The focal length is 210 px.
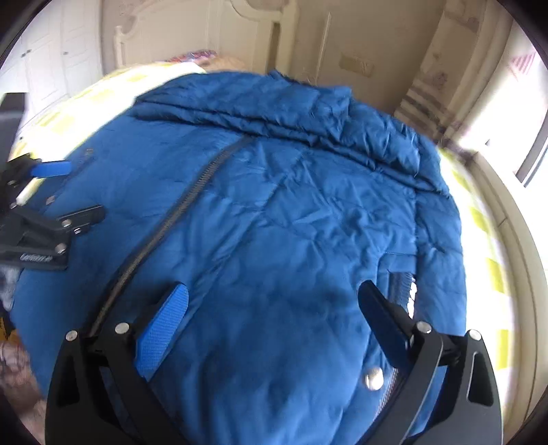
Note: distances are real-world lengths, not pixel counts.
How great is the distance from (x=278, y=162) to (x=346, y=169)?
0.242ft

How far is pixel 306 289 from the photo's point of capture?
13.0cm

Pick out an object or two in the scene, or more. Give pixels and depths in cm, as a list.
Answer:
- snap button [373, 378]: 9.9 cm
- striped curtain [424, 103]: 57.4 cm

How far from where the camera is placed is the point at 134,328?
0.063 meters

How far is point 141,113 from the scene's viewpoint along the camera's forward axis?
0.268m

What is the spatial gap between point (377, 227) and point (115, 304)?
0.702 feet

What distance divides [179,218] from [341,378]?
16.0cm

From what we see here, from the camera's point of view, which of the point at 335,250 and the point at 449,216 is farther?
the point at 449,216

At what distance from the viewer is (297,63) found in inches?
35.19

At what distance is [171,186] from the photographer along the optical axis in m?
0.176

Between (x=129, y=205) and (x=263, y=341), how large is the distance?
15.6 centimetres

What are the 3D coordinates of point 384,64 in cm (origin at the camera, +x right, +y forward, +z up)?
(57.2, 73.5, 83.2)

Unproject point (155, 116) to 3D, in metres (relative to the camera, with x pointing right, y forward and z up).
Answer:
(-0.184, 0.259, 0.171)

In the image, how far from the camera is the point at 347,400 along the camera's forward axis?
0.294ft

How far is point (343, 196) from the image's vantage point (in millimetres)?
186

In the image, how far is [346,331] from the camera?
0.116 m

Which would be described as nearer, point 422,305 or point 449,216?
point 422,305

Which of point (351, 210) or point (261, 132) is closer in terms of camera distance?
point (351, 210)
